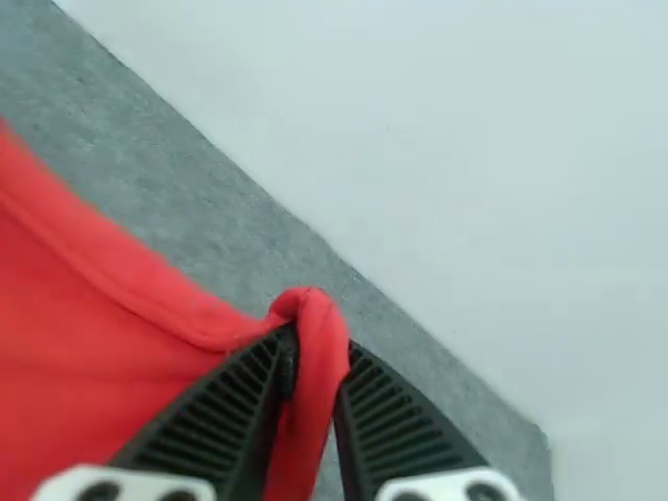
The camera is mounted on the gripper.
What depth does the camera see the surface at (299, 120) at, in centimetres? about 40.2 cm
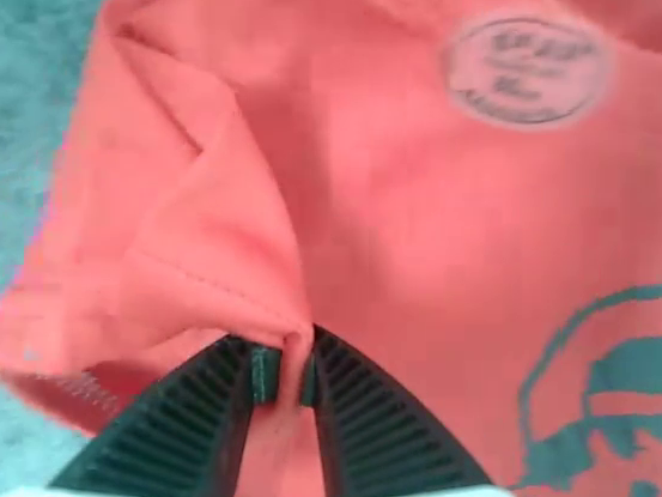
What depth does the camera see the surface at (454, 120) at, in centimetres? about 13.0 cm
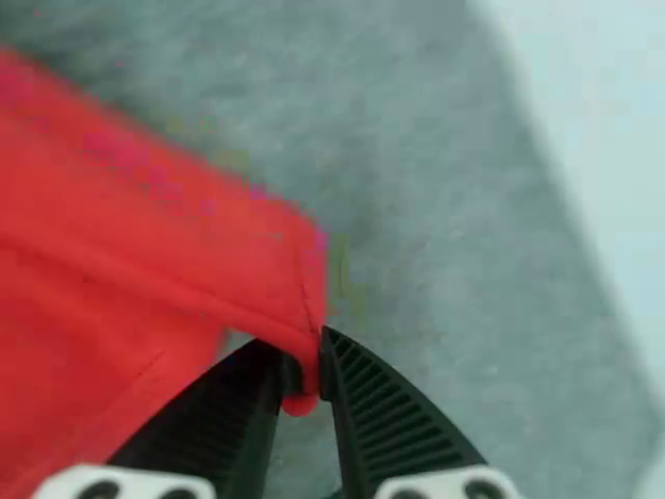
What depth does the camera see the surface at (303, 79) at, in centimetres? about 20.6 cm
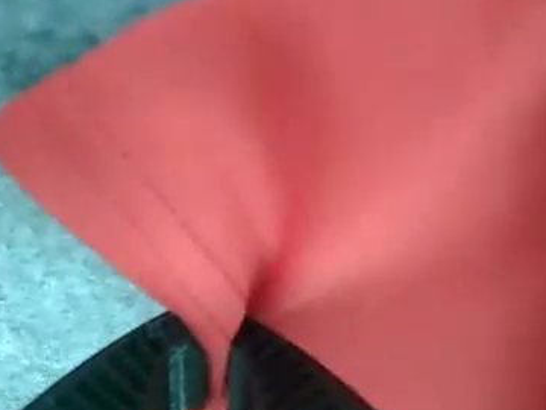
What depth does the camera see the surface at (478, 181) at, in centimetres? about 9.5 cm
